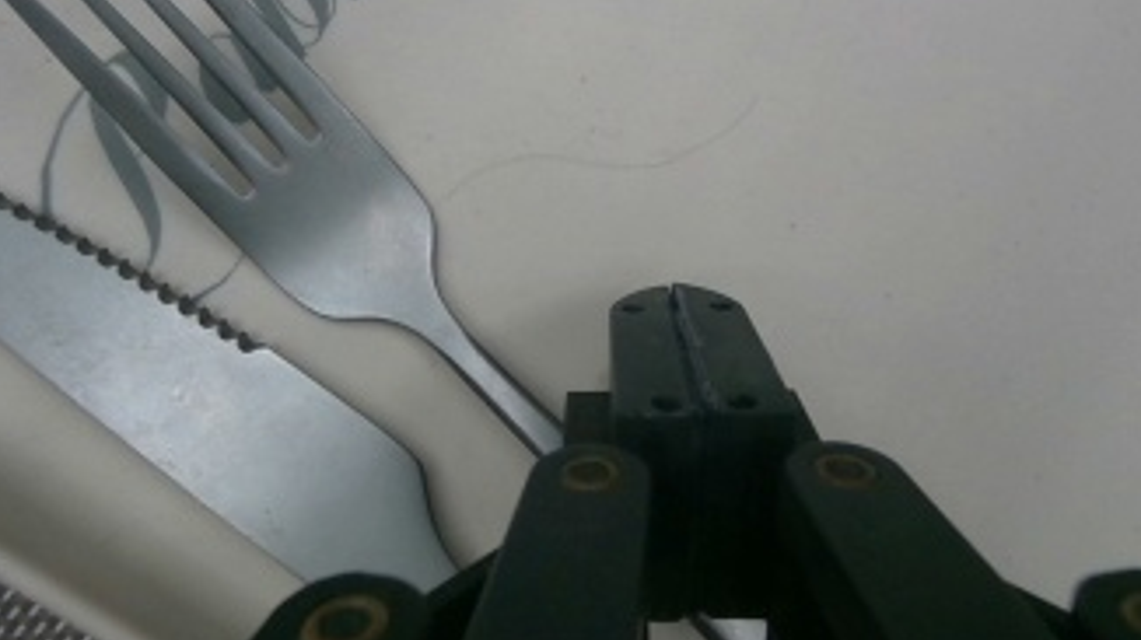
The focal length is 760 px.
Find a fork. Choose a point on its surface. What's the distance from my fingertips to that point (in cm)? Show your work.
Where the fingertips would meet: at (673, 348), depth ~ 11.4 cm
Fork: at (323, 211), depth ~ 11.0 cm
Ahead = object depth - fingertip depth = 11.0 - 11.4 = -0.4 cm
Right of the fingertips ~ -5.1 cm
Down from the fingertips ~ -2.0 cm
Distance = sqrt(ahead**2 + right**2 + down**2) = sqrt((-0.4)**2 + (-5.1)**2 + (-2.0)**2) = 5.5 cm
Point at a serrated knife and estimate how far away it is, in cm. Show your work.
Pixel: (271, 449)
Edge pixels: (109, 427), (196, 313)
Span in pixels = sqrt((196 - 109)**2 + (427 - 313)**2) = 143 px
Actual span ~ 1.9 cm
Distance = focal length * actual span / span in pixels = 760 * 1.9 / 143 = 10.1 cm
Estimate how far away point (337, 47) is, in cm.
11.3
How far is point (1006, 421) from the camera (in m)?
0.123
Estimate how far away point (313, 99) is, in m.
0.112
